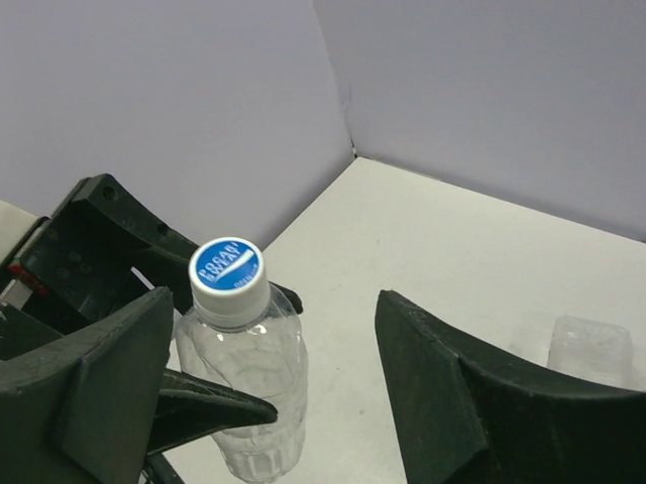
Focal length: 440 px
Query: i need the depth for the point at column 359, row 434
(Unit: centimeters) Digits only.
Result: 60.8
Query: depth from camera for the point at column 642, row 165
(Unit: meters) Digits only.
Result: 0.628
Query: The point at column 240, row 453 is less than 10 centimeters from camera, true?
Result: no
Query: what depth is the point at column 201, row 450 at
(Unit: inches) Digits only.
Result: 25.1
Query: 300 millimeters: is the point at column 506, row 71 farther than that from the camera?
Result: yes
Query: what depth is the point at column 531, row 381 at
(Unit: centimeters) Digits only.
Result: 7.4
